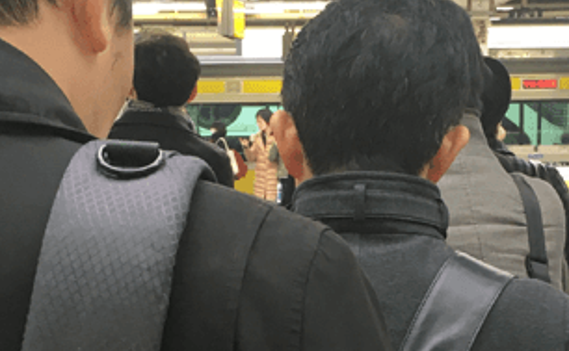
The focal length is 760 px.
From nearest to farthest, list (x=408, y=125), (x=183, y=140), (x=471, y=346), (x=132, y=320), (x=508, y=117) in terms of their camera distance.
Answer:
(x=132, y=320)
(x=471, y=346)
(x=408, y=125)
(x=183, y=140)
(x=508, y=117)

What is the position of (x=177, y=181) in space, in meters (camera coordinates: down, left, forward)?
(0.00, 0.07, 0.51)

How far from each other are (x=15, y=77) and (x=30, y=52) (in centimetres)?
7

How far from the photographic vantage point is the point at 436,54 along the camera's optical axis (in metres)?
1.21

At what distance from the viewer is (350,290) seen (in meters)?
0.52

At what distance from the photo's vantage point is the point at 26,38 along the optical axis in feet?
2.04

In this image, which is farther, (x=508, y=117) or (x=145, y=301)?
(x=508, y=117)

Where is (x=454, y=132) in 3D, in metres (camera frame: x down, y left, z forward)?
(-0.07, -0.29, 1.26)

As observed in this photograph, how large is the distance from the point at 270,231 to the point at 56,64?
0.86 ft

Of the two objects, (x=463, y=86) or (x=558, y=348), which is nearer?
(x=558, y=348)

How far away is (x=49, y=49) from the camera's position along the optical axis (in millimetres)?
643

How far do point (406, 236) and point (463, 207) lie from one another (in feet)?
2.18

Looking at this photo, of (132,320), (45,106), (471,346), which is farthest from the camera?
(471,346)

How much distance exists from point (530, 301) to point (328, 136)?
0.40 metres

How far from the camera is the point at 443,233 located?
1.12 meters

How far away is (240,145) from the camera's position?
11019mm

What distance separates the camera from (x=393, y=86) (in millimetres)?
1183

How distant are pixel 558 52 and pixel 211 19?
621cm

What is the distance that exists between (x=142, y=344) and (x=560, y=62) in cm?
1191

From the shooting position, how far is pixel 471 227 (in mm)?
1704

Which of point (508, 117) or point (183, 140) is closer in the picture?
point (183, 140)

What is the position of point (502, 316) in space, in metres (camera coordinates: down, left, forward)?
(0.19, -0.29, 1.00)

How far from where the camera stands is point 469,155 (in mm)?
1752
